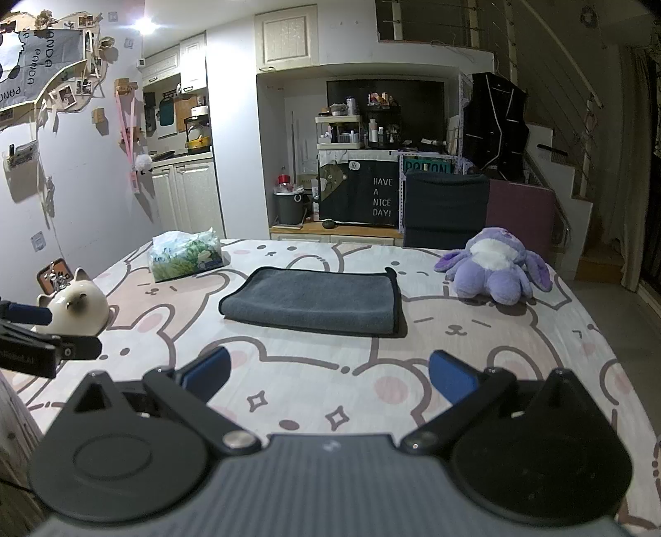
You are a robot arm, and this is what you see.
Pixel (358, 191) is at a depth of two hundred nineteen centimetres.
Comparing pixel (203, 116) and pixel (495, 58), the more distant object is pixel (203, 116).
The direct distance between pixel (432, 324) and pixel (358, 191) works out to one hundred eighty-seven centimetres.
